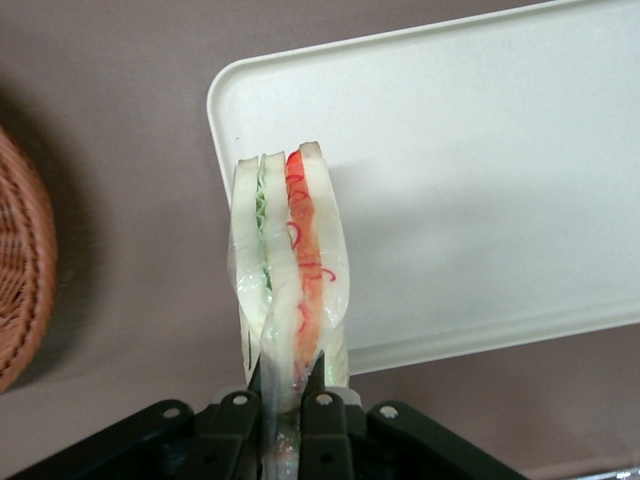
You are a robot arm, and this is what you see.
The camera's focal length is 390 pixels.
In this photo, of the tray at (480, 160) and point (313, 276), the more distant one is the tray at (480, 160).
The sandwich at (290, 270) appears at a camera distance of 13.6 cm.
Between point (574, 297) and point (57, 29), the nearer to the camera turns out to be point (57, 29).
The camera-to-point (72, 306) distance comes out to 32.8 cm.
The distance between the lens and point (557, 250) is 33.0 cm.
